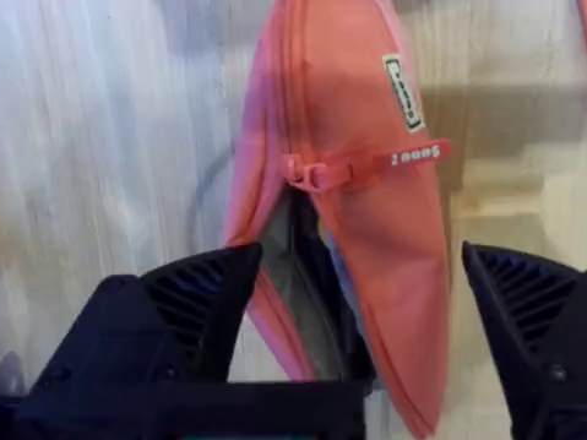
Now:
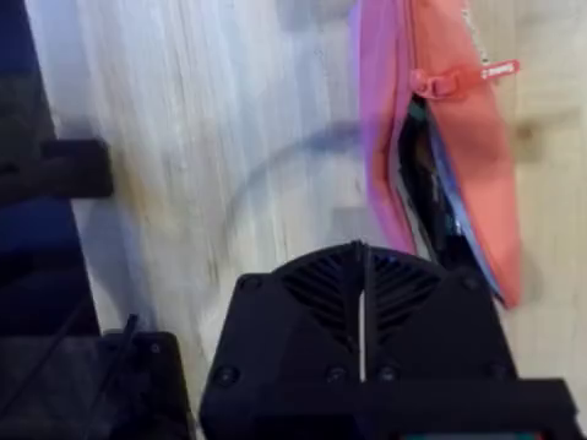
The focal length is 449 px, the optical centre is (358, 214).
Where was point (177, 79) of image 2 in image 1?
[40, 103]
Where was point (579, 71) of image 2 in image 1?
[543, 135]
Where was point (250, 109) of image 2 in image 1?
[132, 148]
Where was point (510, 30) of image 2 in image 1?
[460, 76]
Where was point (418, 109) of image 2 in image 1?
[311, 192]
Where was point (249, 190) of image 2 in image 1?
[132, 244]
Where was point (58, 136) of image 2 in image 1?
out of view
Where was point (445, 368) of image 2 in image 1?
on the gripper
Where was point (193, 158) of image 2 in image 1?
[63, 201]
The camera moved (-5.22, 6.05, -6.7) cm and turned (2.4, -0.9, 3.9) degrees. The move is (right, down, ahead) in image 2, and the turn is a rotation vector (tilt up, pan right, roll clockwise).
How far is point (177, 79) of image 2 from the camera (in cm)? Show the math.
In image 1: (40, 103)
Lens distortion: small
With the camera's turn undone = (40, 103) rotated by (-2.4, 0.9, -3.9) degrees = (47, 145)
Shift in x = 47 - 177 = -130 px
Pixels from centre = 47 - 358 = -311 px
Depth = (focal length * move right - pixels from centre * move ahead) / shift = (449 * (-5.22) - (-311) * (-6.7)) / (-130) = (-2343.78 - 2083.7) / (-130) = -4427.48 / (-130) = 34.1 cm
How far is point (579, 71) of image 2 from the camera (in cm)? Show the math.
In image 1: (543, 135)
Lens distortion: small
With the camera's turn undone = (543, 135) rotated by (-2.4, 0.9, -3.9) degrees = (545, 141)
Shift in y = 141 - 71 = 70 px
Pixels from centre = 141 - 214 = -73 px
Depth = (focal length * move down - pixels from centre * move ahead) / shift = (449 * 6.05 - (-73) * (-6.7)) / 70 = (2716.45 - 489.1) / 70 = 2227.35 / 70 = 31.8 cm
